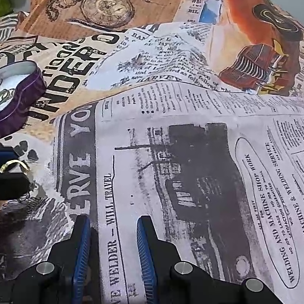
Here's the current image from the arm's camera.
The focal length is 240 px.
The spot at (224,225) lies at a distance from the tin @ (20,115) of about 22.2 centimeters.
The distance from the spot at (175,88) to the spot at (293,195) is 14.5 centimeters.
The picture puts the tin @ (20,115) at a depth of 22.2 centimeters.
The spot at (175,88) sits 21.8 centimeters from the camera.
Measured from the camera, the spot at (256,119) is 21.9 centimeters away.
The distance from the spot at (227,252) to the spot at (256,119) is 13.7 centimeters.
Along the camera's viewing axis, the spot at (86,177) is 15.7 centimeters out.
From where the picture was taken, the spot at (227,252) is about 13.6 centimeters away.
